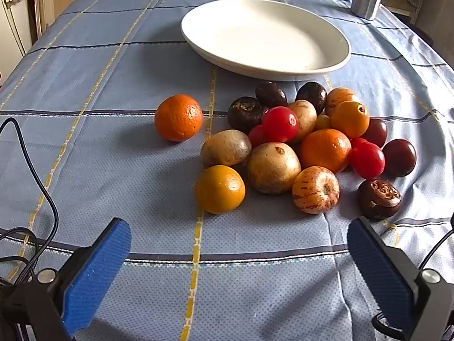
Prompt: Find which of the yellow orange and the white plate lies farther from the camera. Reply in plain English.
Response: That's the white plate.

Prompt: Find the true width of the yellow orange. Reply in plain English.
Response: It measures about 3.8 cm.

